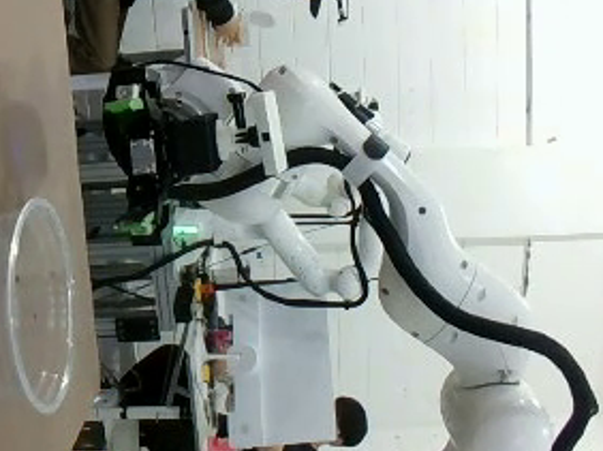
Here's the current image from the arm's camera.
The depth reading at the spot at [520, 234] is 412 cm.
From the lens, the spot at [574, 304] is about 415 cm away.
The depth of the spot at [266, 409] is 260 cm.
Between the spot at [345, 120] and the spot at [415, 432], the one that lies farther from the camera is the spot at [415, 432].
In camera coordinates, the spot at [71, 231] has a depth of 88 cm.
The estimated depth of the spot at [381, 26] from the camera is 392 cm.
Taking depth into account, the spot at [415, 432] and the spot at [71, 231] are 384 cm apart.
